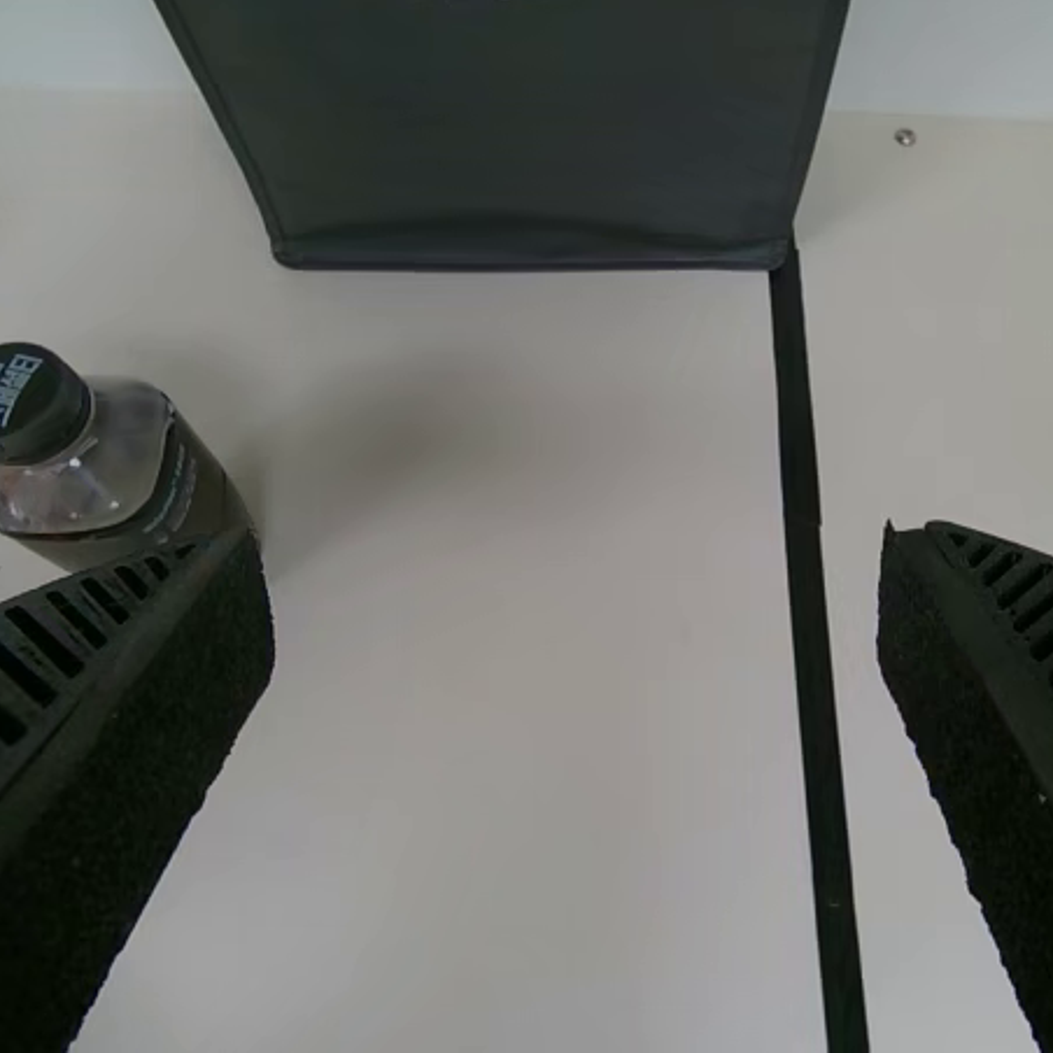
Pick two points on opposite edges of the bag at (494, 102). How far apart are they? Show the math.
Real size ≈ 28.9 cm
Edges: (208, 102), (823, 102)
Size in the image = 823 - 208 = 615 px
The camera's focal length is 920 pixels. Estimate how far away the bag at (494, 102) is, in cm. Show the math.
Depth = focal length · real size / size in the image = 920 · 28.9 / 615 = 43.2 cm
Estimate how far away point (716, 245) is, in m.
0.525
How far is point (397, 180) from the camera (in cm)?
46.5
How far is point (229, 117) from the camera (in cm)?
43.5
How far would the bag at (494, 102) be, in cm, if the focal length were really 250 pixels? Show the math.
Depth = focal length · real size / size in the image = 250 · 28.9 / 615 = 11.7 cm
